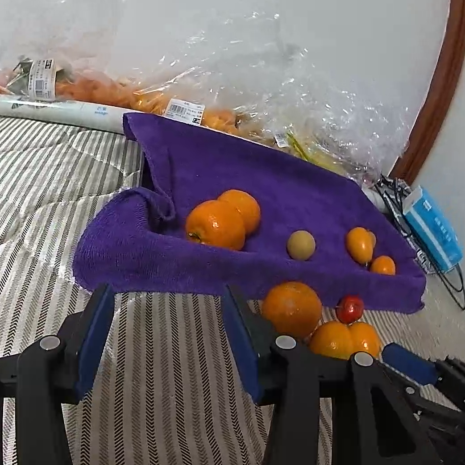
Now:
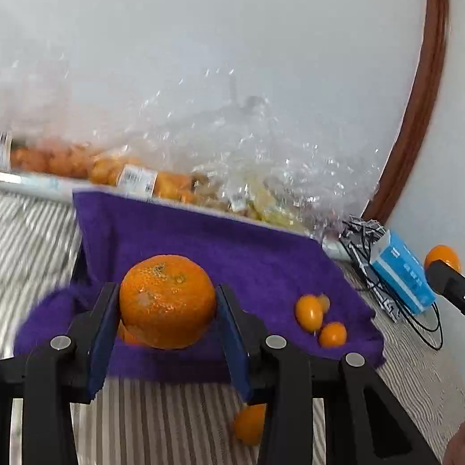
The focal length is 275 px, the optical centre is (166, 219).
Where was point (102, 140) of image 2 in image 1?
[145, 76]
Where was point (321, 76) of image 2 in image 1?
[355, 32]
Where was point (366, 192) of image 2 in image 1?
[397, 147]
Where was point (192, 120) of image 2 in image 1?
[236, 59]
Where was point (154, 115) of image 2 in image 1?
[199, 52]
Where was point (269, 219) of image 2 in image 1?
[313, 159]
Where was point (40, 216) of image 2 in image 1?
[87, 140]
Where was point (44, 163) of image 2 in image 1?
[88, 95]
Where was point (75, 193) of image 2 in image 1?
[127, 115]
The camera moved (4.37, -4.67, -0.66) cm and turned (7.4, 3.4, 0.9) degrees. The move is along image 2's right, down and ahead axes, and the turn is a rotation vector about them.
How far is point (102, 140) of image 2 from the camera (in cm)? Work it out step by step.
Match in image 1: (145, 76)
Lens distortion: too large to triangulate
Depth by eye ≈ 42.4 cm
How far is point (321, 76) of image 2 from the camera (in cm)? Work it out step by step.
Match in image 1: (355, 32)
Lens distortion: too large to triangulate
Depth by eye ≈ 43.2 cm
